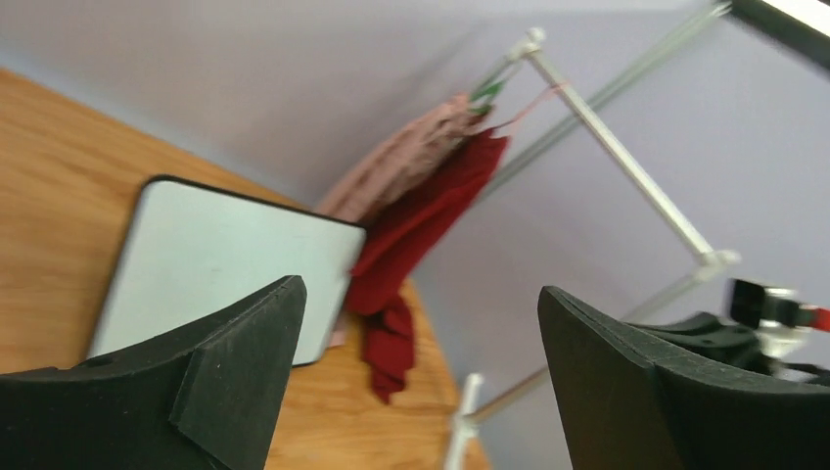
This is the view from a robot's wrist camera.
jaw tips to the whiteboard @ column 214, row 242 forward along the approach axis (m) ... 0.178
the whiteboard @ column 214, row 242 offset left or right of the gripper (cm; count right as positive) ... -20.7
